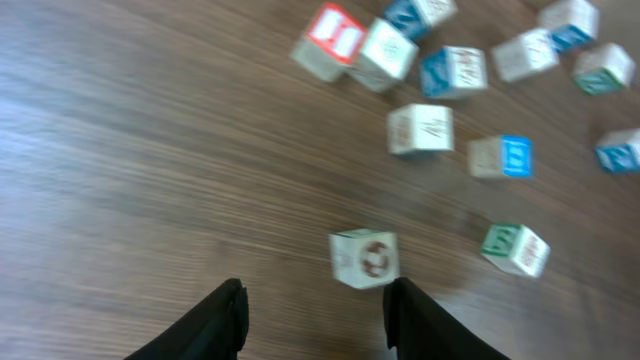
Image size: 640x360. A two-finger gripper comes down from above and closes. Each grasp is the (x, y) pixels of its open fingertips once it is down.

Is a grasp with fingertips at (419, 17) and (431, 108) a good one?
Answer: No

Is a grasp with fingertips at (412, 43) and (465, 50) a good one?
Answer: No

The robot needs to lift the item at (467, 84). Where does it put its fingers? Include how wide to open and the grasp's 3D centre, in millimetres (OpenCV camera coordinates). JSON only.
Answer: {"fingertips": [[431, 50], [441, 106]], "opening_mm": 44, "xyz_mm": [90, -79, 249]}

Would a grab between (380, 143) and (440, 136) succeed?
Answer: Yes

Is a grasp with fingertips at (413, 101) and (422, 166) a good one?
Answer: Yes

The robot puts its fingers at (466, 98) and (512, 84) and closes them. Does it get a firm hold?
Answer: No

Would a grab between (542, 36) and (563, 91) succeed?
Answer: No

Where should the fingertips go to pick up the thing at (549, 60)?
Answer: [[504, 24], [523, 97]]

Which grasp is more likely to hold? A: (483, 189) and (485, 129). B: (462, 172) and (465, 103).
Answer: A

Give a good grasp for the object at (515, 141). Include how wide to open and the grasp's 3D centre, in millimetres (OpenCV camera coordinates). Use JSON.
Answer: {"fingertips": [[492, 194], [493, 127]], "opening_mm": 56, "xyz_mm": [142, -17, 266]}

